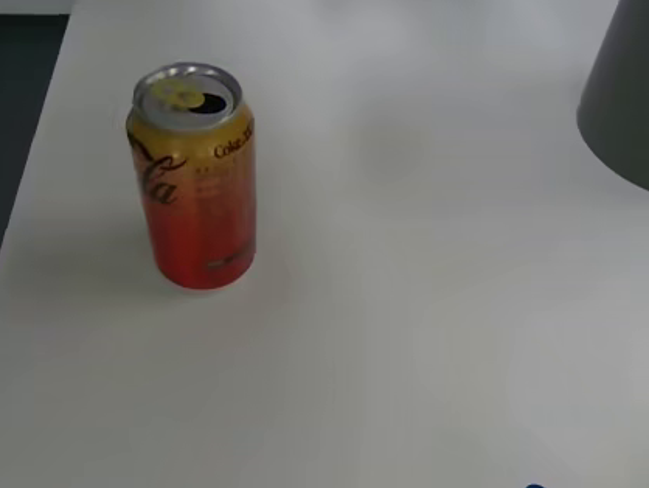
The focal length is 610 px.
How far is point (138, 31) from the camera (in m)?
0.55
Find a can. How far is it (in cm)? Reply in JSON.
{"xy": [193, 181], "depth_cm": 30.6}
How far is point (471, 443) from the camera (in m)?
0.34
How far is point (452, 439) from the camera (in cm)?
34.3
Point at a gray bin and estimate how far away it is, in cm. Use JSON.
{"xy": [642, 94], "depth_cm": 43.1}
